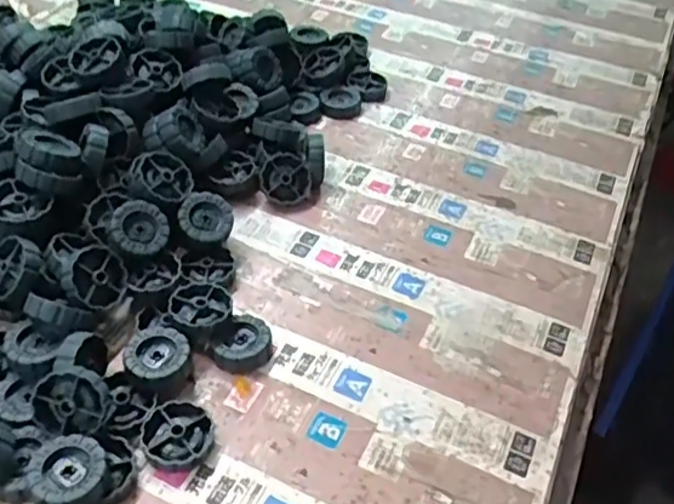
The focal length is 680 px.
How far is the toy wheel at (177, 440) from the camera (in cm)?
37.7
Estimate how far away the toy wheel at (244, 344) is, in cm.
42.5
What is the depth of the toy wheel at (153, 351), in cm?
40.2
